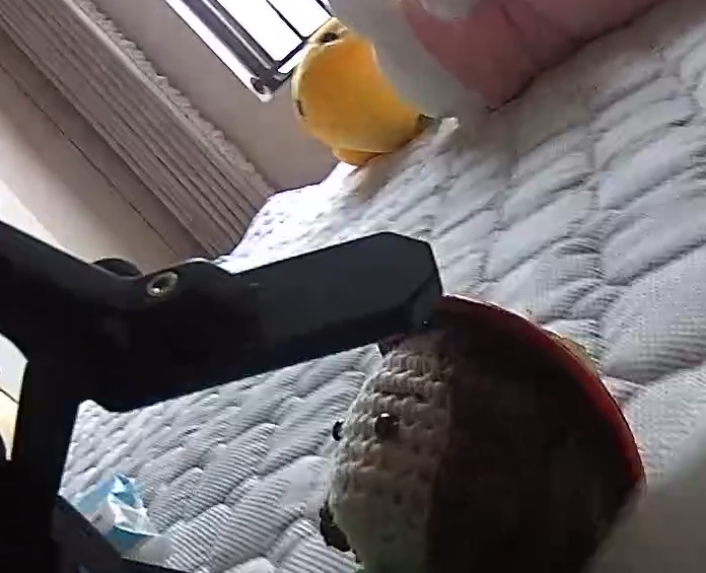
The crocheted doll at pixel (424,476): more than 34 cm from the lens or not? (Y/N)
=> N
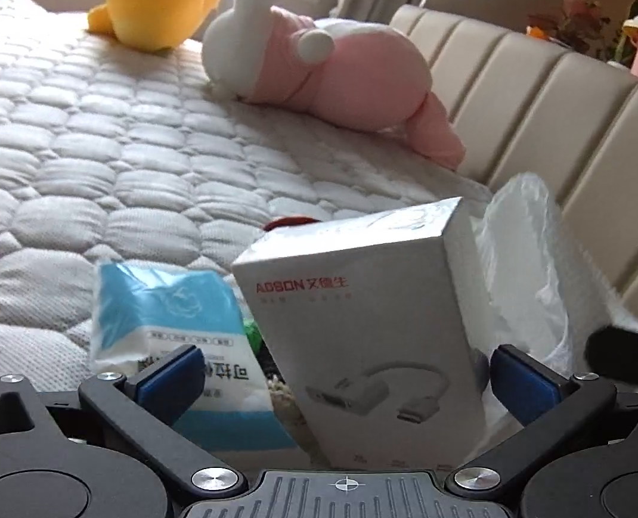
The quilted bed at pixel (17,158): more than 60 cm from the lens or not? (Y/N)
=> N
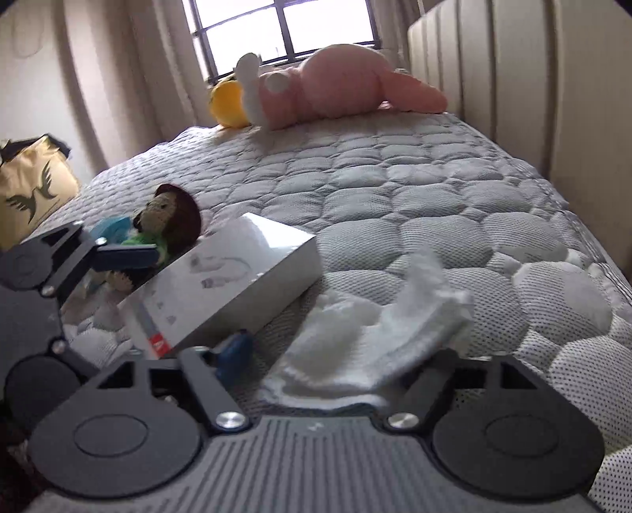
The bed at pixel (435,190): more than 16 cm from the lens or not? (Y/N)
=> Y
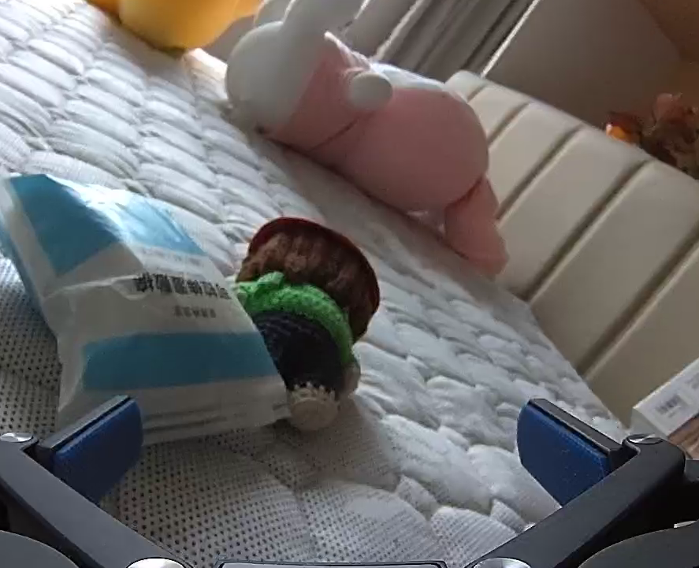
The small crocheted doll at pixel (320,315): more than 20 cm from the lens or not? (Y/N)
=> Y
